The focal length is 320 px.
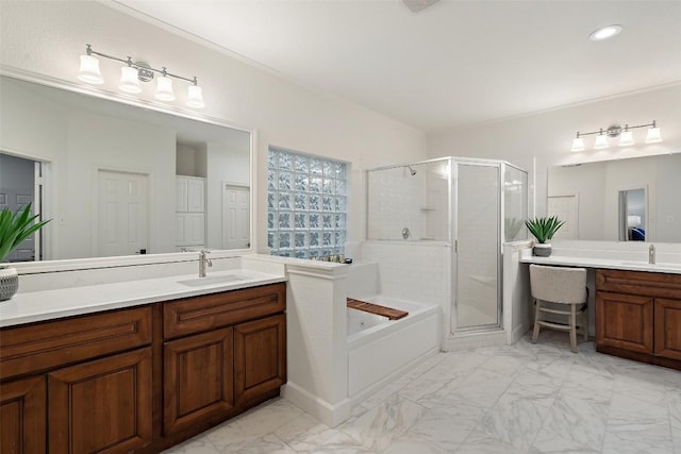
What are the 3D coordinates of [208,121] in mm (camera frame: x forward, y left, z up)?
(2412, 985, 783)

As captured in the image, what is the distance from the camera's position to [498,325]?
10.7 feet

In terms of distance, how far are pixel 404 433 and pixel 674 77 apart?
3819 mm

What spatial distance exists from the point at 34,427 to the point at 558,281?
3.63m

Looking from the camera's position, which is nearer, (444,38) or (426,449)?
(426,449)

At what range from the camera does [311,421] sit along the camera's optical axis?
6.46 feet

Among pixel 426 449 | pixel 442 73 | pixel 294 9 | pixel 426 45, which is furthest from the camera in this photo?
pixel 442 73

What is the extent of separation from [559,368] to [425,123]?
3097 mm

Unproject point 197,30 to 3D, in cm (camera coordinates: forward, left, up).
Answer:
(225, 99, 136)

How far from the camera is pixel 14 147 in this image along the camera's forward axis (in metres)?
1.67

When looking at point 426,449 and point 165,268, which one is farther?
point 165,268

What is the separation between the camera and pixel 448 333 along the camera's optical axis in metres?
3.04

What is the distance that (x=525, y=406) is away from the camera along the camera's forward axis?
2109mm

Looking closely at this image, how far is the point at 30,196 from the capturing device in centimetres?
172

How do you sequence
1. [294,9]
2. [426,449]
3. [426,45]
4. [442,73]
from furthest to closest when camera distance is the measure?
[442,73] > [426,45] > [294,9] > [426,449]

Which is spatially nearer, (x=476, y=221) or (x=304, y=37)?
(x=304, y=37)

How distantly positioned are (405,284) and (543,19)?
2392 mm

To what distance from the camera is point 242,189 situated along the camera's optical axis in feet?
8.57

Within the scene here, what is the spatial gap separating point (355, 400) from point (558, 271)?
2187 mm

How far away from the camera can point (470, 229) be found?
3281 mm

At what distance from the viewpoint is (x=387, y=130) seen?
4.10m

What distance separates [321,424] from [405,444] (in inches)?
19.8

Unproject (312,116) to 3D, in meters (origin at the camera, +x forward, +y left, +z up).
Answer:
(3.21, 0.28, 1.09)
